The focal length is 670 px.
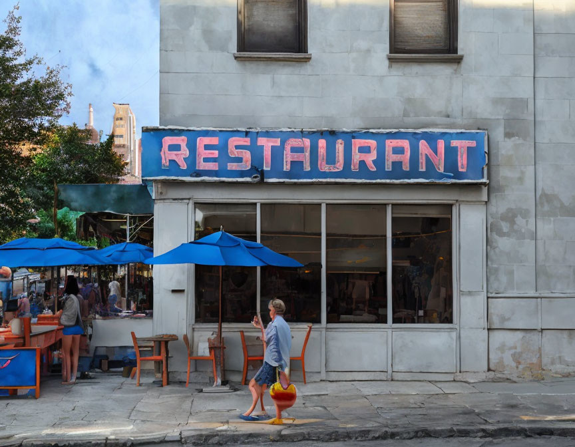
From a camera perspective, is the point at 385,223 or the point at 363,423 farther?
the point at 385,223

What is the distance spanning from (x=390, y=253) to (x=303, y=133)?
8.54 feet

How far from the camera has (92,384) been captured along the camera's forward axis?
37.1ft

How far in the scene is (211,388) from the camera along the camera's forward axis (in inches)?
420

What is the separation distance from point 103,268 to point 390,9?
15336 millimetres

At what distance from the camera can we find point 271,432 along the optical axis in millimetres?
7973

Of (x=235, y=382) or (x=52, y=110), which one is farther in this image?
(x=52, y=110)

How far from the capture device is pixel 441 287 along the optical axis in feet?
38.8

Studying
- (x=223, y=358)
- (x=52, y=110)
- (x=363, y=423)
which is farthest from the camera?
(x=52, y=110)

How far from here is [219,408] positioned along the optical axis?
9.40 meters

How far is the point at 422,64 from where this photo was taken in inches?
466

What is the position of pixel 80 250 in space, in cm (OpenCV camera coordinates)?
(-387, 50, 1241)

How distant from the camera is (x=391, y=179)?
1150cm

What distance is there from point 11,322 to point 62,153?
99.6 feet

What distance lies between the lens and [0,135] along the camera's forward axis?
21859 millimetres

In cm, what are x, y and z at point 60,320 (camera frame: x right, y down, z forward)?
(-394, 169, 1153)

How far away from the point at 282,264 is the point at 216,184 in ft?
6.95

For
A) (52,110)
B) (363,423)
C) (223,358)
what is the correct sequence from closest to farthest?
(363,423), (223,358), (52,110)

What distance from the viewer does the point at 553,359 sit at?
11578 mm

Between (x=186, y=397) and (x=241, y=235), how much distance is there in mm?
2957

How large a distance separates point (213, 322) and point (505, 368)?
16.8 ft

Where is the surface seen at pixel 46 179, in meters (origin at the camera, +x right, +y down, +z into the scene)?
(-13.80, -2.54, 38.19)
